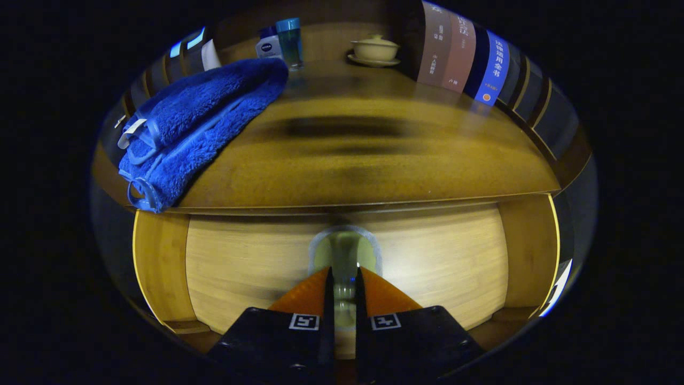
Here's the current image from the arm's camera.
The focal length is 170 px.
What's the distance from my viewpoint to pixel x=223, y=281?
15.7 centimeters
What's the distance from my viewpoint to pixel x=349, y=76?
15.5 centimeters
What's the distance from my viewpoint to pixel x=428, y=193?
8.1 centimeters
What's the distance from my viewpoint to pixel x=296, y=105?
12.3 centimeters
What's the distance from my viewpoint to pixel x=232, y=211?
8.1 centimeters
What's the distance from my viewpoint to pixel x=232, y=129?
10.2 centimeters
